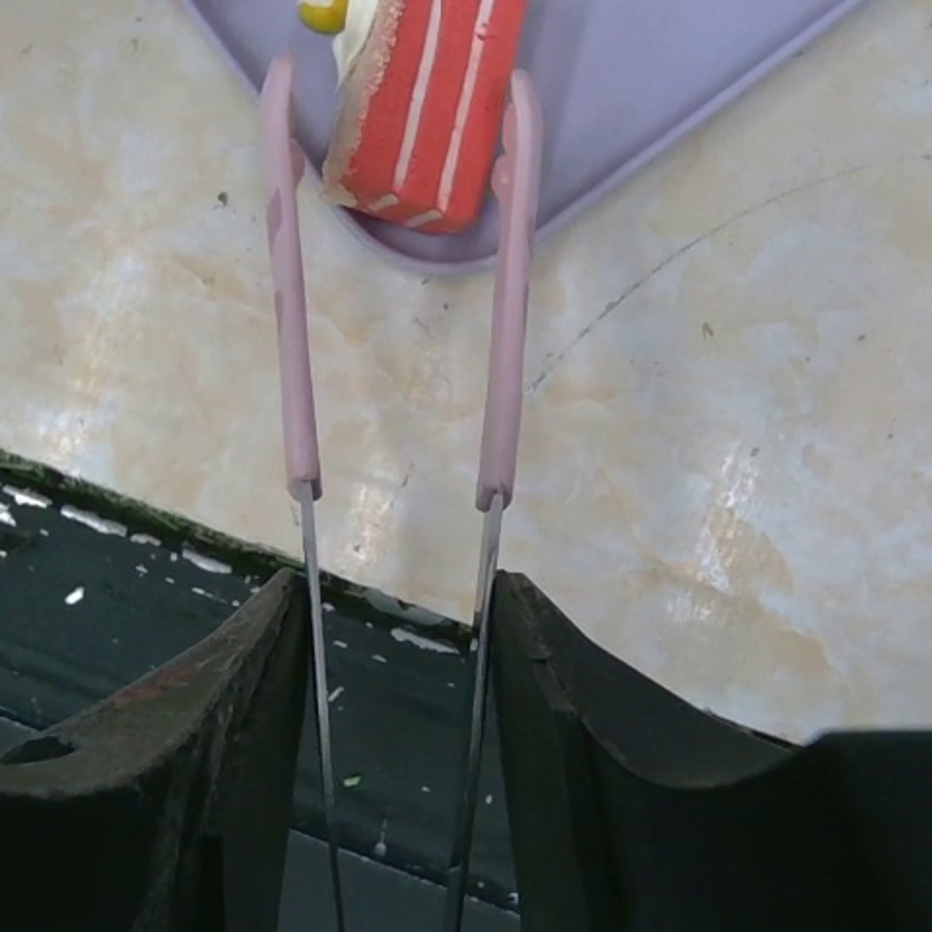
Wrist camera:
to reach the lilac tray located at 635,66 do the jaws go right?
yes

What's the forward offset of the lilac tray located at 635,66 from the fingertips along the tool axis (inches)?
5.4 inches

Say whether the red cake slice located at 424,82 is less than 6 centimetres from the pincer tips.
no

